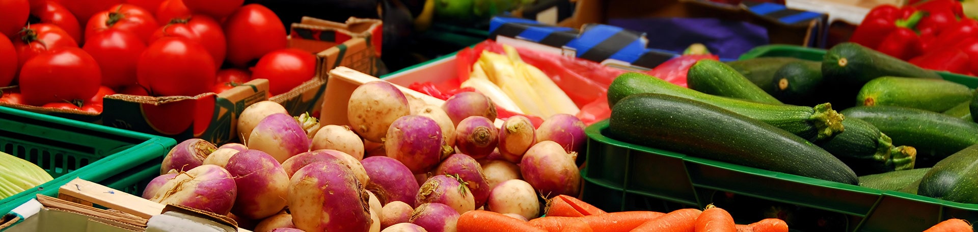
**between the dark green zucchini at x=721, y=137 and pixel x=316, y=179 which is further from camera**
dark green zucchini at x=721, y=137

**Between pixel x=851, y=76 and pixel x=454, y=136, which is nearer the lens?**
pixel x=454, y=136

**The red tomato at x=60, y=76: less than 2 m from camera? Reply YES or NO.**
YES.

**Please tell me the depth of pixel x=667, y=117 as seen from the camera. (in m) No need to be exact.**
0.71

